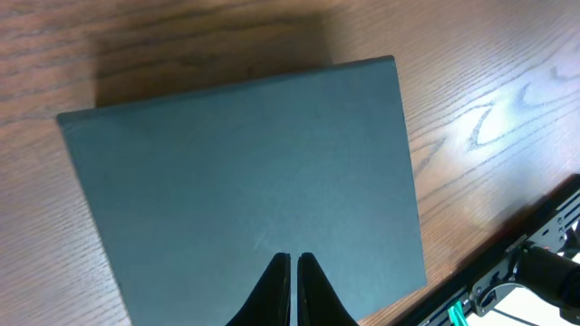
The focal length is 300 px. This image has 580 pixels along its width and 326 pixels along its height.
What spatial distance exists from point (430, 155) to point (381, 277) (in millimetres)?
189

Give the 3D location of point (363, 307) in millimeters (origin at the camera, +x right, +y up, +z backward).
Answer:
(53, -106, -217)

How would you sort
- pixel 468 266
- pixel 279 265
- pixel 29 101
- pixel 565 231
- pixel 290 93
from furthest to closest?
1. pixel 565 231
2. pixel 468 266
3. pixel 29 101
4. pixel 290 93
5. pixel 279 265

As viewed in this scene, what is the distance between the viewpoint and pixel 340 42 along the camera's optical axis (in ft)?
0.897

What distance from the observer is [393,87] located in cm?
20.1

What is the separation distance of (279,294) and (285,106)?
12.4 centimetres

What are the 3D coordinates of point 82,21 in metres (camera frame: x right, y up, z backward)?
(-0.143, 0.097, -0.198)

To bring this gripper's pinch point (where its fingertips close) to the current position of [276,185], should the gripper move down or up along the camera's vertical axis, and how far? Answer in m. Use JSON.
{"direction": "up", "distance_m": 0.020}

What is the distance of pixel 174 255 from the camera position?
168 millimetres

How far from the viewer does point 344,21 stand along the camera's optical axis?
271 mm

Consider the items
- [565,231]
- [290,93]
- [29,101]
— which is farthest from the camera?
[565,231]

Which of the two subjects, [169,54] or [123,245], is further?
[169,54]

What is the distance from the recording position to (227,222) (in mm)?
176

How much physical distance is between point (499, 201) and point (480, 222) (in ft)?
0.145

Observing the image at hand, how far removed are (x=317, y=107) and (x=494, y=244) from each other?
1.352ft

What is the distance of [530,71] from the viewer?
0.387m

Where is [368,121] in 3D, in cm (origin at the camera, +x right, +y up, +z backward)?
(5.2, 2.8, -20.0)

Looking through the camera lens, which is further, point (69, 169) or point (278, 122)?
point (69, 169)

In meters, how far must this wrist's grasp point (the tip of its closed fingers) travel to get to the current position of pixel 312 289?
0.028

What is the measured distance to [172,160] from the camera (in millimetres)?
158

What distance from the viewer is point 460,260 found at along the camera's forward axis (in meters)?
0.416

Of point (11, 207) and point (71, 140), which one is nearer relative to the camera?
point (71, 140)

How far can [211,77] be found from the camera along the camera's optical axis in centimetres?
23.8

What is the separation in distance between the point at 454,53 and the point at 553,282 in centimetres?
31.8

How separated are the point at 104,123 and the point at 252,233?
0.101 meters

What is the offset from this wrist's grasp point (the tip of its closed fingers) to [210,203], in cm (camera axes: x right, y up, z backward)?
(-4.6, 1.1, -7.5)

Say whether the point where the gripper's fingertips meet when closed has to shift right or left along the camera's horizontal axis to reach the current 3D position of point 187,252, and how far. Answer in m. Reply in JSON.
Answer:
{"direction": "left", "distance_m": 0.060}
